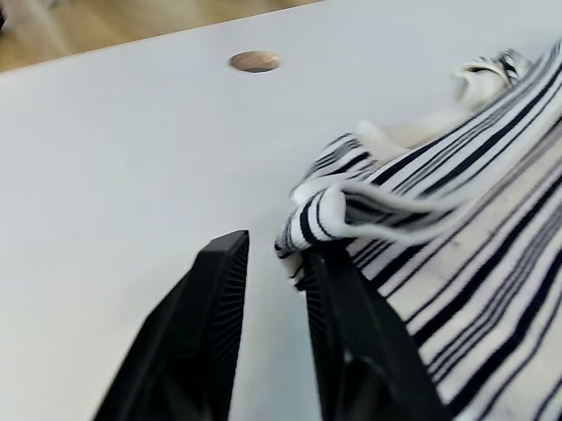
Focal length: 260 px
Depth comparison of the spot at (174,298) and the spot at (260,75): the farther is the spot at (260,75).
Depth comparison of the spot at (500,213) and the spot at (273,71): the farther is the spot at (273,71).
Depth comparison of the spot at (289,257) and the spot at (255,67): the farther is the spot at (255,67).
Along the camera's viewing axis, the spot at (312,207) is 7.3 cm out.
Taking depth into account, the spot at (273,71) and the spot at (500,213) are 20.9 cm apart.
